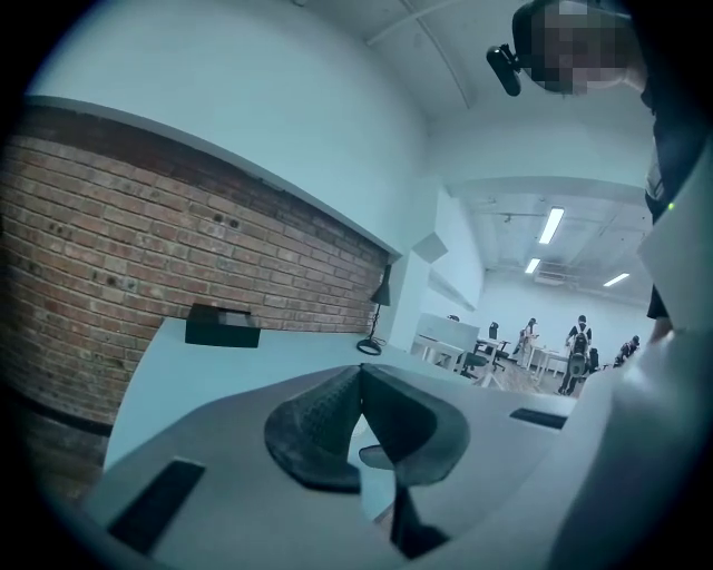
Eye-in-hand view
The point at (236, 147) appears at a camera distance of 44.1 cm.
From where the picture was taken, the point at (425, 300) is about 204.6 cm away.
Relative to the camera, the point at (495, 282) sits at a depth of 431.5 cm.
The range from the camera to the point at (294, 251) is 81.6 cm.
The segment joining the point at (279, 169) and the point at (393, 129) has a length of 101.2 cm.
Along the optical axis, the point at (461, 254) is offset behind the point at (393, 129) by 142.9 cm.
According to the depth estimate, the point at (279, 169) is 57.2 cm from the camera.
